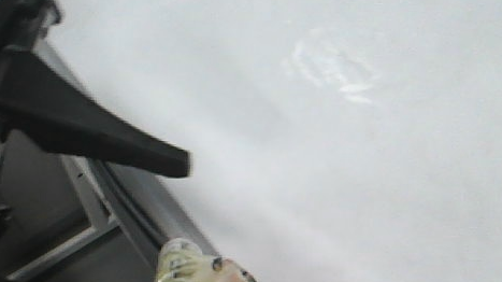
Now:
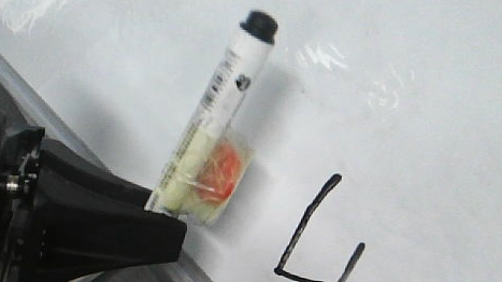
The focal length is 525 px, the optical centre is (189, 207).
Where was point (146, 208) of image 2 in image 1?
moved
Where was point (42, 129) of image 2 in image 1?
moved
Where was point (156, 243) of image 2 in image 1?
moved
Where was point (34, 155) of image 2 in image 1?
moved
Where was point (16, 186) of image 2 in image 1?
moved
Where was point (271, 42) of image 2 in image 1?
moved
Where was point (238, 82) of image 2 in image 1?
moved
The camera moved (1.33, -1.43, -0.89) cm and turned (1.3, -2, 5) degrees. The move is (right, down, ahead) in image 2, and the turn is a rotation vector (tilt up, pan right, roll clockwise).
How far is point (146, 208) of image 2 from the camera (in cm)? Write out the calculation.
Match in image 1: it moved, so can't triangulate
Depth ~ 23.8 cm
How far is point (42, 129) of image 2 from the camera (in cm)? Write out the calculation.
Match in image 1: it moved, so can't triangulate
Depth ~ 25.3 cm
